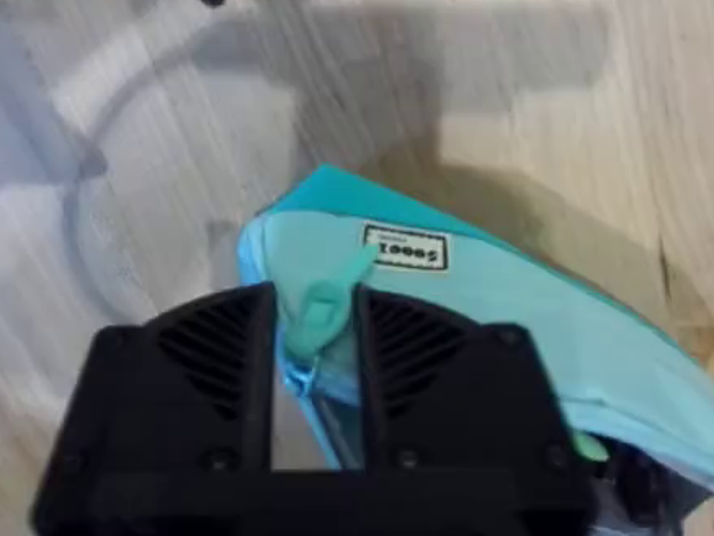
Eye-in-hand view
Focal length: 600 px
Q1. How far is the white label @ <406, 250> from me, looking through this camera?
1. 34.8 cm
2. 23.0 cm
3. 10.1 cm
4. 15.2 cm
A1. 2

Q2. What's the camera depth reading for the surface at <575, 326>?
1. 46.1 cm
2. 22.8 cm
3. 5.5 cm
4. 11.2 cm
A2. 2

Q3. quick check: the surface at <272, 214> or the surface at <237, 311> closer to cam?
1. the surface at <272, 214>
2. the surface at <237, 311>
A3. 2

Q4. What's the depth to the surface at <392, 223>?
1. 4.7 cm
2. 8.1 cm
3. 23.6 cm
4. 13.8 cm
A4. 3

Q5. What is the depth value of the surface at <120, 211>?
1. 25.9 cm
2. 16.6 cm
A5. 1

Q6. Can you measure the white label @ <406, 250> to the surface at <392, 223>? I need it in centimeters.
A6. 1.3 cm

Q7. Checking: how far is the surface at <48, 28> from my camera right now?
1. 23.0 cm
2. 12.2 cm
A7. 1

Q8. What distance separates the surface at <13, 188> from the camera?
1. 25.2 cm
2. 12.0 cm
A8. 1

